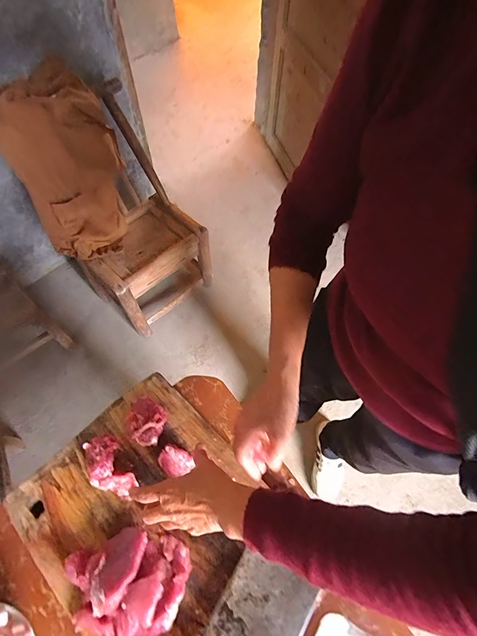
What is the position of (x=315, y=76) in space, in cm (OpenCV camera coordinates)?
(31.6, -98.6, 130.5)

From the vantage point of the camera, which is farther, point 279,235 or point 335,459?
point 335,459

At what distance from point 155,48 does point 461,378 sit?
2.660 m

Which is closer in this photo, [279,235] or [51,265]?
[279,235]

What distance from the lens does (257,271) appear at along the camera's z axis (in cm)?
144.5

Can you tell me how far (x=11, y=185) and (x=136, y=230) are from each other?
43.3 cm

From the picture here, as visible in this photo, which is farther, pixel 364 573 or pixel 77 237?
pixel 77 237

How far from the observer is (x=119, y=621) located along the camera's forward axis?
37.7 centimetres

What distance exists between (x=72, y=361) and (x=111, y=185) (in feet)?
2.121

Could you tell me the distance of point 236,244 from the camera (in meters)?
1.509

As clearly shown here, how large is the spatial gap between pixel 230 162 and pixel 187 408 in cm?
162.6

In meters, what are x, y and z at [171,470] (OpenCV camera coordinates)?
(-0.095, 0.216, 0.454)

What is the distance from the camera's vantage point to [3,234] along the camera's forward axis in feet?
3.638

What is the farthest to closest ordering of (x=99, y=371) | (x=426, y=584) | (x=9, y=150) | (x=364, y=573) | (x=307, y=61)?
(x=307, y=61), (x=99, y=371), (x=9, y=150), (x=364, y=573), (x=426, y=584)

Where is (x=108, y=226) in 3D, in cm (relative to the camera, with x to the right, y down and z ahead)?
(-42.9, -30.3, 105.7)

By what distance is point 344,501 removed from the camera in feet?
3.335

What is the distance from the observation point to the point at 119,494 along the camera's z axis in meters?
0.453

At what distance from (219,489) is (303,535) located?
0.102m

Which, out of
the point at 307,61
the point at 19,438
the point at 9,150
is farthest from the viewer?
the point at 307,61

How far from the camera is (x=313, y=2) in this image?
113.3cm

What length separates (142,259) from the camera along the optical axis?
3.544 ft

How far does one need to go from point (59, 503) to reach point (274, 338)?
1.251 ft

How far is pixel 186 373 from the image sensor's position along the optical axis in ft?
3.921
